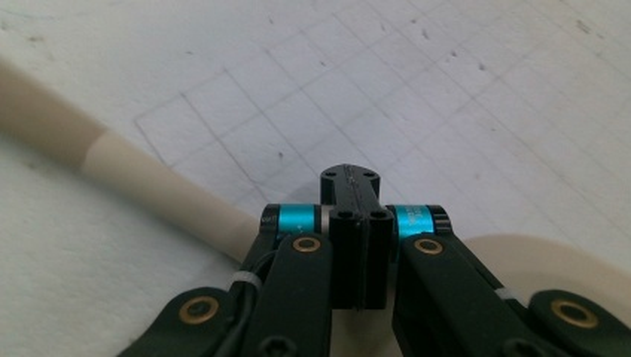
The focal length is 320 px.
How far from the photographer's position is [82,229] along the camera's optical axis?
0.100 metres

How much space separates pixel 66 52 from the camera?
12.4cm

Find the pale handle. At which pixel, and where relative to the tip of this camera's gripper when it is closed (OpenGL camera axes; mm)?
(112, 167), offset (-78, 11, 5)

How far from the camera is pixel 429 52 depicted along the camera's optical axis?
0.149 m

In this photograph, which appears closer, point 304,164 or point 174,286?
point 174,286

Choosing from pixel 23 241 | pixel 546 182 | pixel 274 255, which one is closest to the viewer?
pixel 274 255

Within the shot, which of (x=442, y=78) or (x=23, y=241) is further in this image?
(x=442, y=78)

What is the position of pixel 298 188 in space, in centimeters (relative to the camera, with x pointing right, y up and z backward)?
(-0.6, -0.3, -11.4)

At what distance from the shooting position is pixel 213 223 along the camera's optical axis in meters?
0.105

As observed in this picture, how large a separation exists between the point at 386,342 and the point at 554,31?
179 millimetres

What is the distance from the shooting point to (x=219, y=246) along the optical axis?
103 mm

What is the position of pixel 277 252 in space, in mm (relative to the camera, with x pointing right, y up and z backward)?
(-8, -15, -68)

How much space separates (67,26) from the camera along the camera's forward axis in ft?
0.424

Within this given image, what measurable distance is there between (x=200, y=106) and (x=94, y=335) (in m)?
0.080

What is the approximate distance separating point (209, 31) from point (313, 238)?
11.0cm

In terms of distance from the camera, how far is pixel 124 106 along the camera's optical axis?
0.388 feet

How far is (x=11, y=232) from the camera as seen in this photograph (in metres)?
0.097

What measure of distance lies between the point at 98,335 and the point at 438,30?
179 millimetres
